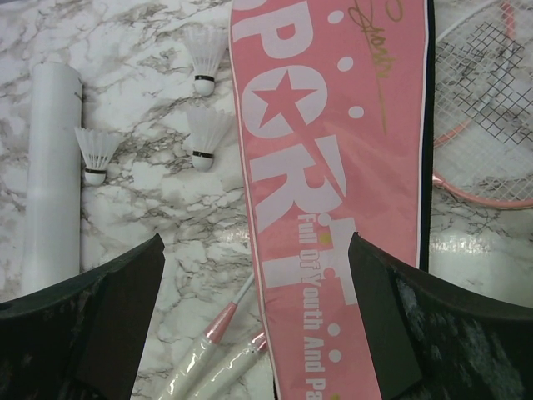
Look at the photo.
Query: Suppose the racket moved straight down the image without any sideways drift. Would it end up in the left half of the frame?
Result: no
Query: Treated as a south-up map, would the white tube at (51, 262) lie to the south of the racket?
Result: no
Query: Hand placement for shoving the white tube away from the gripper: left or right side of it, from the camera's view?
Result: right
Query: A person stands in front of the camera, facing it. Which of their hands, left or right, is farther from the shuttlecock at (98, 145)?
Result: left
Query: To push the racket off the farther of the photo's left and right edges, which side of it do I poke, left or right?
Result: right
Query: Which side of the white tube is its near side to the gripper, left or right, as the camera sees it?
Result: right
